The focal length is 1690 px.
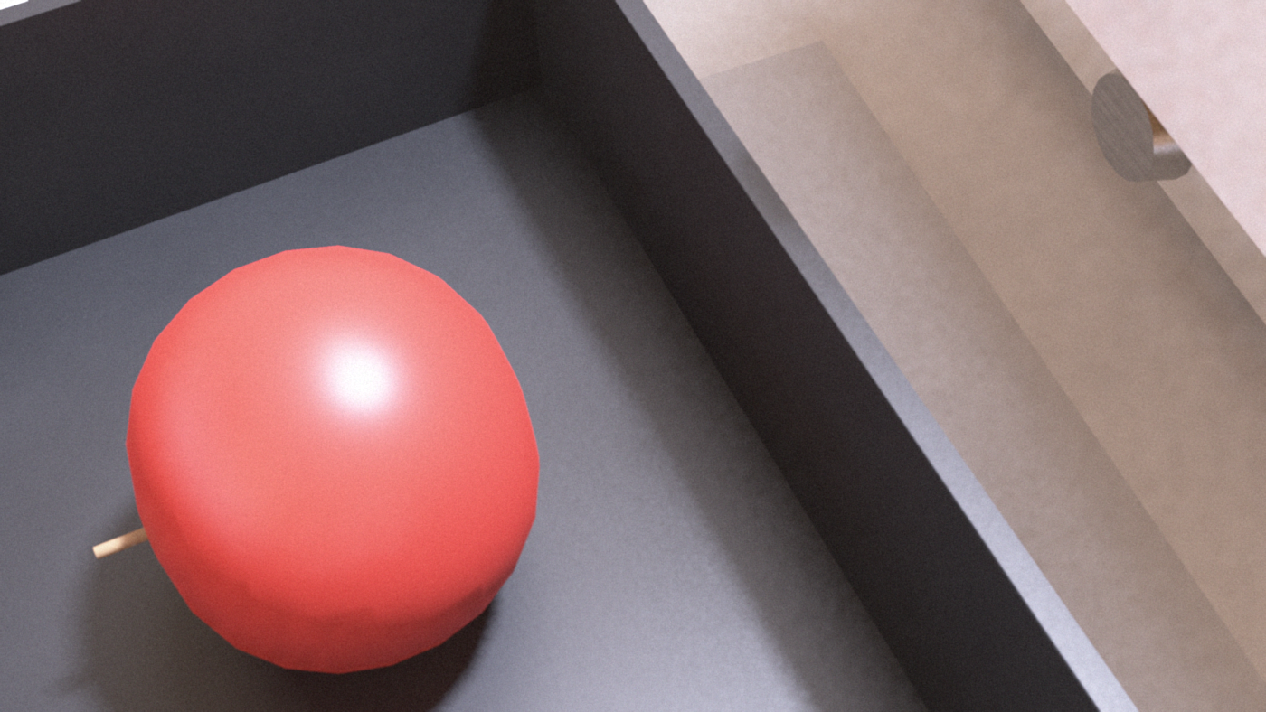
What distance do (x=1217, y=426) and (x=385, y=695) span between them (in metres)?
0.193

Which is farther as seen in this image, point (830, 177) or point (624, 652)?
point (830, 177)

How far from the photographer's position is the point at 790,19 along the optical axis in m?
0.460

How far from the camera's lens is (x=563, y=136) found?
433 mm

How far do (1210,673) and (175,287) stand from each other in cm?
25.0

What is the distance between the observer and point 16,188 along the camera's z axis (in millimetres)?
393

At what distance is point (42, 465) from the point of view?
1.242 feet

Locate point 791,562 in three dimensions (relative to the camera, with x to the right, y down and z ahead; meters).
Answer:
(0.034, 0.044, 0.359)

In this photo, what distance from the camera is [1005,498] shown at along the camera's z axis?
14.55 inches

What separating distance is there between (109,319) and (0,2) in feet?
0.413

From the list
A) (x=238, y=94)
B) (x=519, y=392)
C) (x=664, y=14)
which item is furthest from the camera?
(x=664, y=14)

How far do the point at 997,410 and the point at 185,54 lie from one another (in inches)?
7.95

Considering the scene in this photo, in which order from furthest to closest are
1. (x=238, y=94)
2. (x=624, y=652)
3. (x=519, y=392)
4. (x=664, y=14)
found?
(x=664, y=14) > (x=238, y=94) > (x=624, y=652) > (x=519, y=392)

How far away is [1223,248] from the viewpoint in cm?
38.7

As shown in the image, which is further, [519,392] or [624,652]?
[624,652]

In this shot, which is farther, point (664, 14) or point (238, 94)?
point (664, 14)

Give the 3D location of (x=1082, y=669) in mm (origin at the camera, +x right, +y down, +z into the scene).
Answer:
(71, 49, 266)

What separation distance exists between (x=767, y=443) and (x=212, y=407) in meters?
0.131

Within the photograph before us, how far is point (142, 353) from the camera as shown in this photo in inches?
15.59

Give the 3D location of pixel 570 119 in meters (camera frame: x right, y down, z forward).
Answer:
(-0.016, -0.060, 0.430)

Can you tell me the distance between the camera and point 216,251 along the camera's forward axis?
0.414 meters

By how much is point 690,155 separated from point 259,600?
126 millimetres

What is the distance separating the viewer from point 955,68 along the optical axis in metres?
0.448
